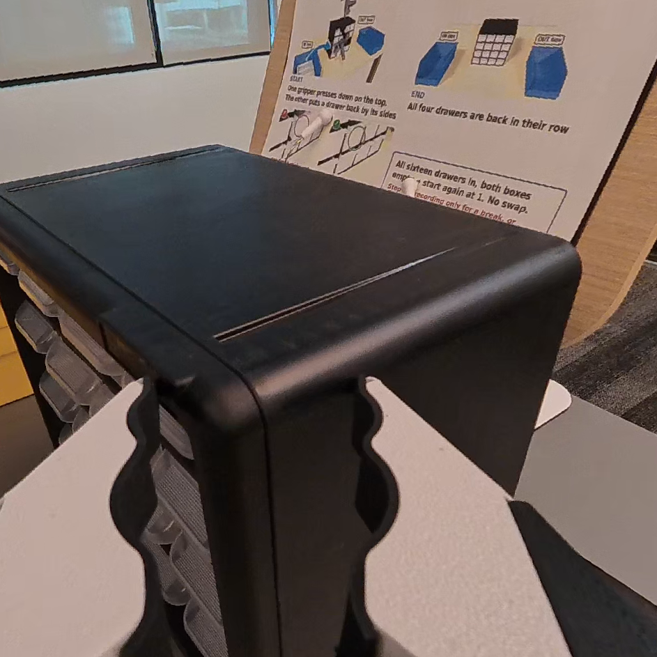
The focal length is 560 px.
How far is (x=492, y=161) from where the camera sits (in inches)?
14.05

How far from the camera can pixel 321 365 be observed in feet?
0.50

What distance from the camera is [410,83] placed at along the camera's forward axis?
40.1cm

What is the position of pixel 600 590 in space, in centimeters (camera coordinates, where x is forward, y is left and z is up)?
(7.6, -3.7, -3.7)

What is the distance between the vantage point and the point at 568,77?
1.082 feet

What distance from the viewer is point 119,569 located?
0.07 meters

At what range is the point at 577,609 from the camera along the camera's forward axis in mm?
73

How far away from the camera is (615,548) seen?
1.184 ft

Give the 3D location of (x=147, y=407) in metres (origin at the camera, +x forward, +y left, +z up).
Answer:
(0.120, 0.041, -0.018)

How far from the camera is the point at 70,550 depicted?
7.4 cm

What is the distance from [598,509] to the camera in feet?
1.29
